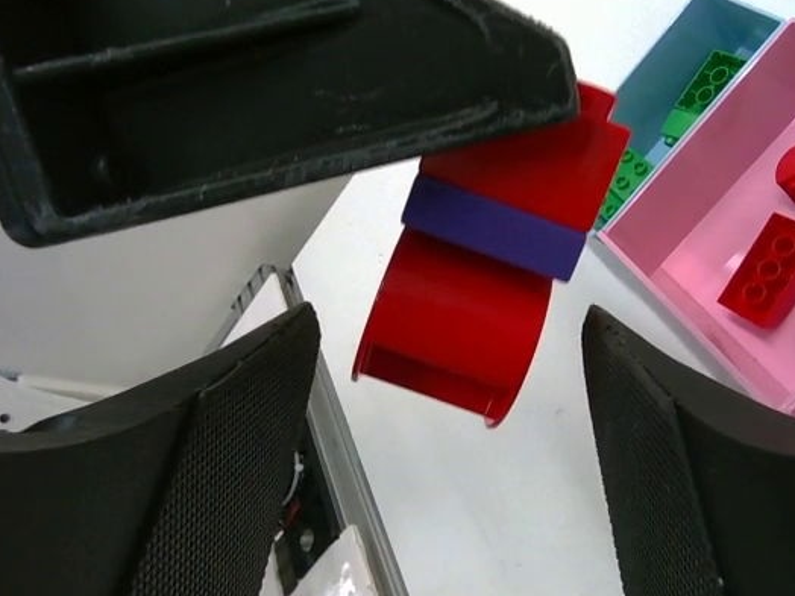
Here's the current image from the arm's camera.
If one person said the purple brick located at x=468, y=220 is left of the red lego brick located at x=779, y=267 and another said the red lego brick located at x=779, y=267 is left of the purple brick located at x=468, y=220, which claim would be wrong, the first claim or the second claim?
The second claim.

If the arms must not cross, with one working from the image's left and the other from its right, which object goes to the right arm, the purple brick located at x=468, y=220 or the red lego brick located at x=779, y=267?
The red lego brick.

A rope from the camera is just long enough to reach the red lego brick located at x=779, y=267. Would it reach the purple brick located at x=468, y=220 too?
Yes.

